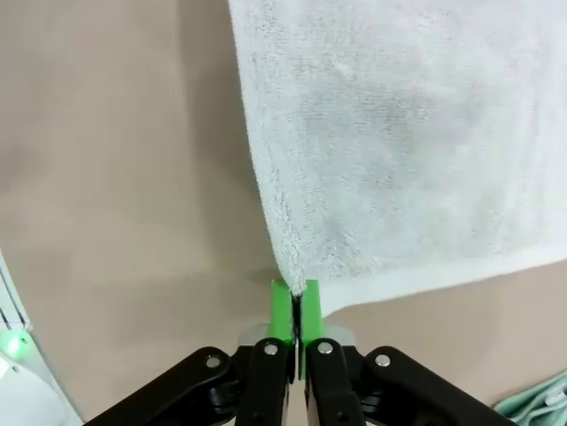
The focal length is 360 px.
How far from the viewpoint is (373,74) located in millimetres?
146

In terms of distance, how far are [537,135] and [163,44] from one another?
0.20 metres

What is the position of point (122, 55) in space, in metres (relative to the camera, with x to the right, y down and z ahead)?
(-0.068, -0.067, 0.133)

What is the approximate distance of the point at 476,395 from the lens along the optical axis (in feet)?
0.87

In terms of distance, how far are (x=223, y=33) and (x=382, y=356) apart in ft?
0.44

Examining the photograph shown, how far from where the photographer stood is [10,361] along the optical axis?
332 millimetres

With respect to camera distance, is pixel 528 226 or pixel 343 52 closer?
pixel 343 52

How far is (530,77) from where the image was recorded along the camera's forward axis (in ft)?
0.51

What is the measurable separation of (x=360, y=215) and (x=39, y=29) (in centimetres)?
17.2

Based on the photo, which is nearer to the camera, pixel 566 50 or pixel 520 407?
pixel 566 50

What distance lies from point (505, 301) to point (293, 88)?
0.685 feet

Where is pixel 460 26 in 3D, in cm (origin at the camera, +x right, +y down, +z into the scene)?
(8.4, -8.9, 14.2)

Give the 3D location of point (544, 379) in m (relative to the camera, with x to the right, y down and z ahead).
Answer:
(0.284, 0.180, 0.288)

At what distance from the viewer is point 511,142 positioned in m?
0.17

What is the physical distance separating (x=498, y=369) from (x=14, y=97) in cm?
38.9

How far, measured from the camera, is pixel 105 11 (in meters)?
0.12

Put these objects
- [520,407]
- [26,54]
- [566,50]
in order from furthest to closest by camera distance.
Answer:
1. [520,407]
2. [566,50]
3. [26,54]

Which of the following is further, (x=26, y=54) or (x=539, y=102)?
(x=539, y=102)

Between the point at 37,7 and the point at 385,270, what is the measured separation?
21.1 cm

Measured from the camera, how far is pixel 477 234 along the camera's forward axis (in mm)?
188

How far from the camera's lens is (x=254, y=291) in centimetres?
18.7

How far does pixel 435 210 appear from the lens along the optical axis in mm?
176

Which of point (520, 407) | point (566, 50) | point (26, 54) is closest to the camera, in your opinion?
point (26, 54)
